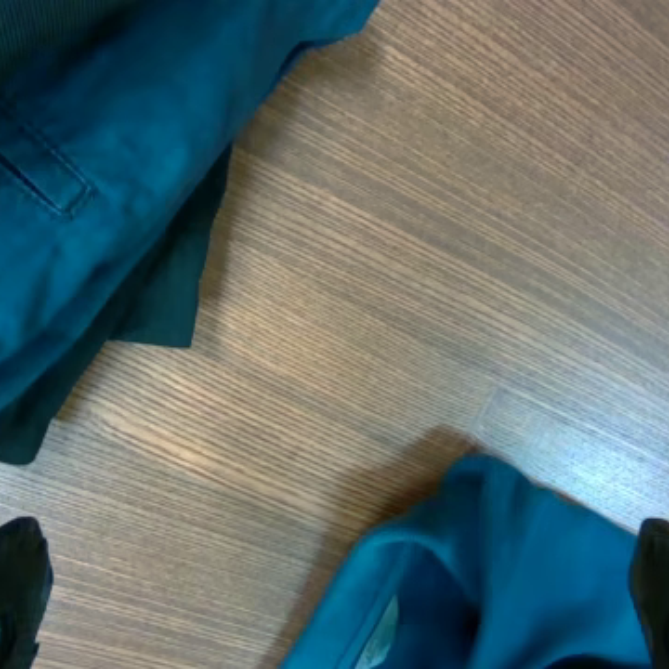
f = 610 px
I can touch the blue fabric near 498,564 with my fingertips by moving 7.6 cm to the right, 15.9 cm down and 14.6 cm forward.
